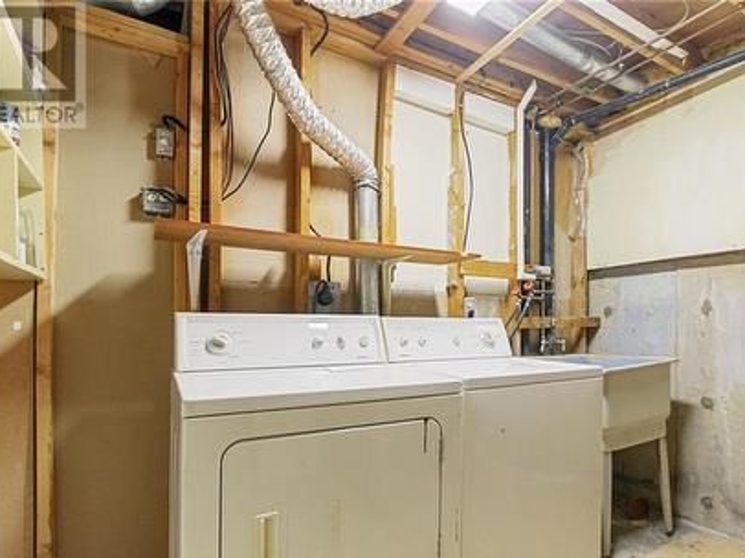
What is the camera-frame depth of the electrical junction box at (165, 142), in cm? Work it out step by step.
Edge pixels: (164, 126), (164, 158)
Real size across the line of sight ≈ 13.4 cm
Apparent size = 158 − 126 = 32 px
Focal length ≈ 460 px
Depth = focal length × real size / apparent size = 460 × 13.4 / 32 = 192.6 cm
